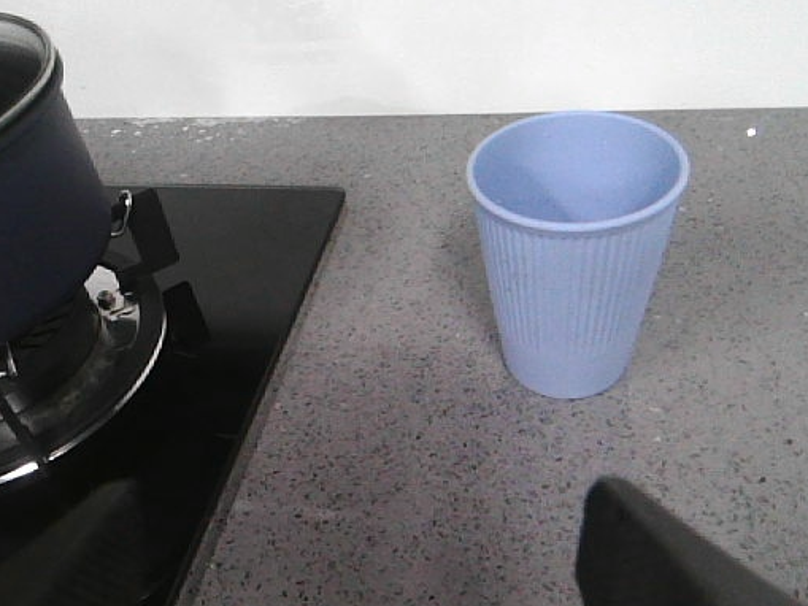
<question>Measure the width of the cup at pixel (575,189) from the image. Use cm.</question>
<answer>7.3 cm</answer>
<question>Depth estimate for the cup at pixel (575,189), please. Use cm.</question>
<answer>34.1 cm</answer>
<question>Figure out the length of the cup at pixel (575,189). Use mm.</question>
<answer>119 mm</answer>
